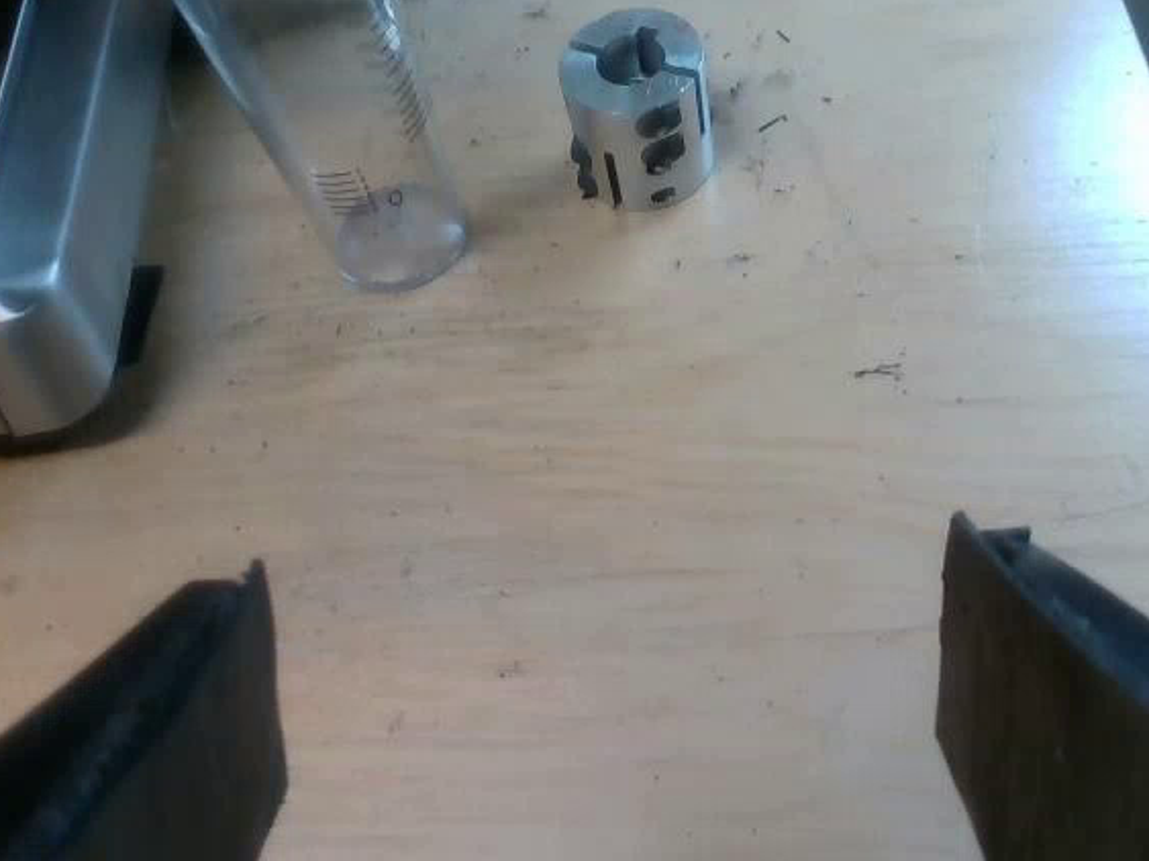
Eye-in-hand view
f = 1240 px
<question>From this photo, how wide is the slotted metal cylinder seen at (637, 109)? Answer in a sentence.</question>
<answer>The slotted metal cylinder seen at (637, 109) measures 38 millimeters across.</answer>
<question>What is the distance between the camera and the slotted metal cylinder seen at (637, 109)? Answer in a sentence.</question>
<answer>The z-distance from the camera to the slotted metal cylinder seen at (637, 109) is 330 millimeters.</answer>
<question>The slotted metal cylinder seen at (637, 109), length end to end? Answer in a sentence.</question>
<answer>Judging from the image, the slotted metal cylinder seen at (637, 109) is about 55 millimeters long.</answer>
